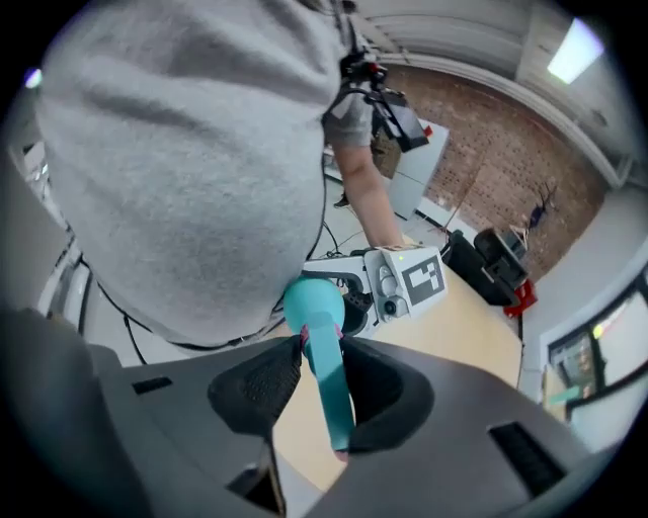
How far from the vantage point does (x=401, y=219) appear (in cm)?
248.6

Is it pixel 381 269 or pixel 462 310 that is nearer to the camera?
pixel 381 269

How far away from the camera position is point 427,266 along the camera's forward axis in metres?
0.17

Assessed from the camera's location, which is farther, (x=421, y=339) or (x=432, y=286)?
(x=421, y=339)

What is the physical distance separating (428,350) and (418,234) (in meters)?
2.34

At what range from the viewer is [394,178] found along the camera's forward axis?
2.20 metres

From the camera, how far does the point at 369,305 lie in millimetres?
206

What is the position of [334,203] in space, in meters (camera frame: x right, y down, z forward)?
(0.208, -1.041, 2.554)

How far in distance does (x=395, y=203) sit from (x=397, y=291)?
2762mm

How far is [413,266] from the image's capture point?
6.74 inches

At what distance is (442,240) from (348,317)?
9.589ft

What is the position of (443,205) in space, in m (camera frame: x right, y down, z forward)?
(2.227, -1.063, 2.280)

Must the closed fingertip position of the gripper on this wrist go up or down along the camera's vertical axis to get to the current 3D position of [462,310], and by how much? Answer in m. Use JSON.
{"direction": "down", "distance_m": 0.155}

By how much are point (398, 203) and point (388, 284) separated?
8.992ft

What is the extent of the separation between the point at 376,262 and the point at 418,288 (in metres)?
0.07

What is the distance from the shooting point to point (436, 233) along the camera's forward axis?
2.36 meters

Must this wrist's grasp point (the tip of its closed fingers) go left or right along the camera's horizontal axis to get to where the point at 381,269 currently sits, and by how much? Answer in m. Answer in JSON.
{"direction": "right", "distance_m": 0.083}

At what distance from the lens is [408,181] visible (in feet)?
6.76

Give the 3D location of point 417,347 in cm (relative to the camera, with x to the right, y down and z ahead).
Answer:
(31.9, 28.2, 42.8)

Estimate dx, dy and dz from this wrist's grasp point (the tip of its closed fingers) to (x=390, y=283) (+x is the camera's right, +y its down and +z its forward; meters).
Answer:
(0.094, -0.027, 0.081)

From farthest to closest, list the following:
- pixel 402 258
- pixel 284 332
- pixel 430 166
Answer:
1. pixel 430 166
2. pixel 284 332
3. pixel 402 258

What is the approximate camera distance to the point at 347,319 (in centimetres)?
22.3

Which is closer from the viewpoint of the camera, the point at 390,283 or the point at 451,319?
the point at 390,283

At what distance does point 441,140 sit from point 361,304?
2.57 meters

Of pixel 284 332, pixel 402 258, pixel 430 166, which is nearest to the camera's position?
pixel 402 258

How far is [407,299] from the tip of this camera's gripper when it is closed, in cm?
13.6

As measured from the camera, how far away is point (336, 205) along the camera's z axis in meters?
2.52
